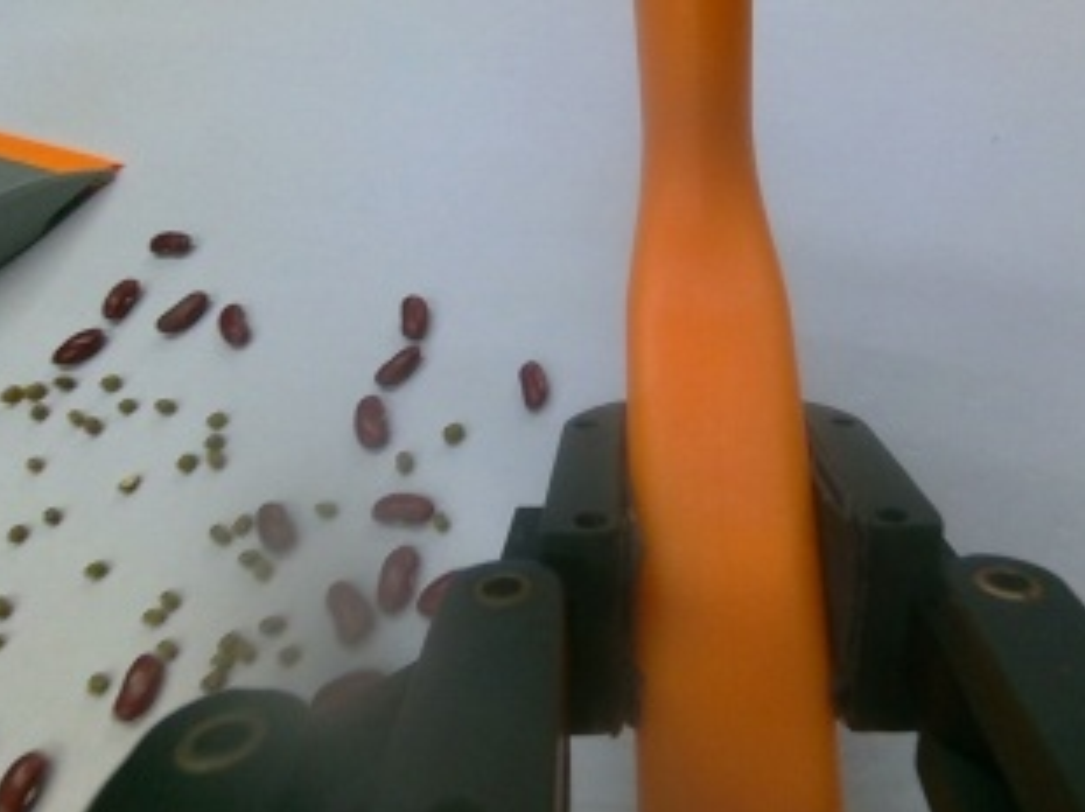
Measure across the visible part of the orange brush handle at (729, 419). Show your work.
True size ≈ 2.0 cm
Edge pixels: (628, 425), (803, 416)
Size in the image = √((803 - 628)² + (425 - 416)²) = 175 px
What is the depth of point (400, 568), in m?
0.18
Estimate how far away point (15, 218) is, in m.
0.27
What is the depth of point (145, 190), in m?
0.28
